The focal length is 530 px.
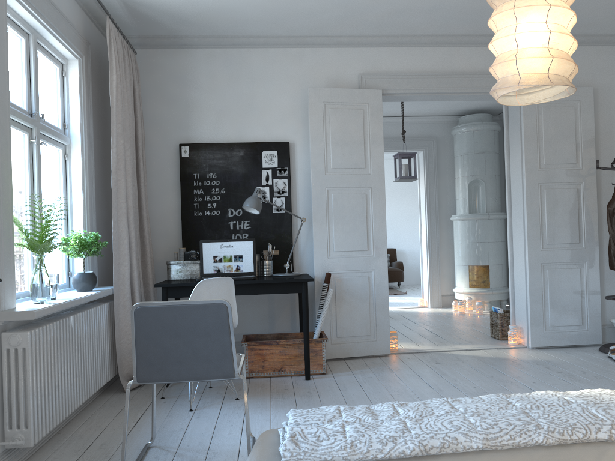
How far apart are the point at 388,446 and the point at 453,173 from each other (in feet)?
23.6

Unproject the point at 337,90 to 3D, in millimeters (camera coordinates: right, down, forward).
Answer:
(257, -1295, 4595)

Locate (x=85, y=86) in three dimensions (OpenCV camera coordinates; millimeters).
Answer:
(-1568, -1086, 3763)

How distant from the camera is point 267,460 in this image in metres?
1.22

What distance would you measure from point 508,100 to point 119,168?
8.76ft

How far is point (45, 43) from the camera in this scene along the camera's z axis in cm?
332

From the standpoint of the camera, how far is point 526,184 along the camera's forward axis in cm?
476

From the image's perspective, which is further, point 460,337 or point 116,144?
point 460,337

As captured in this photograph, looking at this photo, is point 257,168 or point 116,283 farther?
point 257,168

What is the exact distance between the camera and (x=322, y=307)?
436 centimetres

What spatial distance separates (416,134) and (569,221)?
11.4 feet

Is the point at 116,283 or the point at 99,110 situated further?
the point at 99,110

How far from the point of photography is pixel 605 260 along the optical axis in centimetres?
490

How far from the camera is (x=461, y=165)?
24.6 feet

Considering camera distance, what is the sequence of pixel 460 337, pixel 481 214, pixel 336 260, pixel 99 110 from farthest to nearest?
pixel 481 214 → pixel 460 337 → pixel 336 260 → pixel 99 110

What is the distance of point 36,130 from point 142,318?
5.30ft

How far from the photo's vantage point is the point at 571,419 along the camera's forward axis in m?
1.20

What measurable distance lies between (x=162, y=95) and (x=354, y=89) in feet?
5.46

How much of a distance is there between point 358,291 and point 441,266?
3.61 m

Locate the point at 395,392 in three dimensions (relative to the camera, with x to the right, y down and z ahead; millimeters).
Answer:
(588, 1021, 3560)

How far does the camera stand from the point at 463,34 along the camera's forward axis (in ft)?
15.4

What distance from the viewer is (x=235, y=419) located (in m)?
3.11

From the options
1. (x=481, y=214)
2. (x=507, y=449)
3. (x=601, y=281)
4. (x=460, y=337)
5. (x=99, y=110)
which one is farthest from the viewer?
(x=481, y=214)
